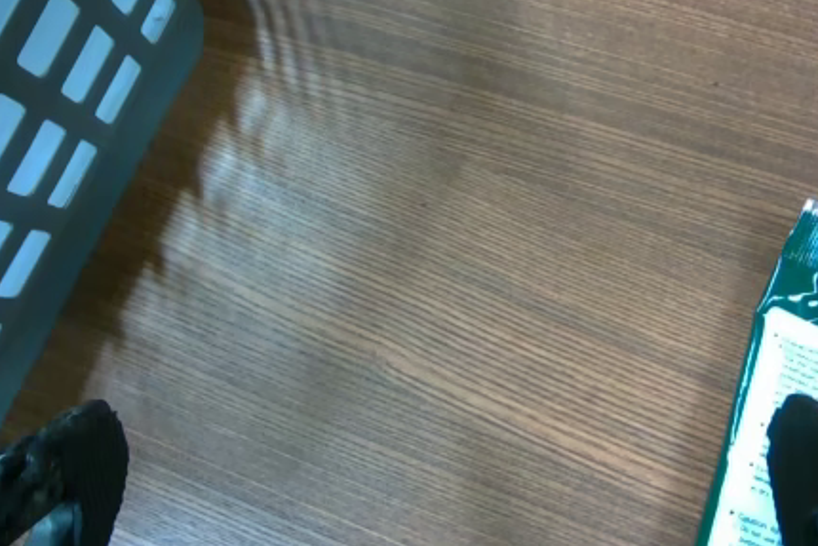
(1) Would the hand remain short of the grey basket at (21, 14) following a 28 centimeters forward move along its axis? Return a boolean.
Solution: false
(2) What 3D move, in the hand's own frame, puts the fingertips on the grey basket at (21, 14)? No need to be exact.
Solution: 5 inches to the left / 2 inches up / 5 inches forward
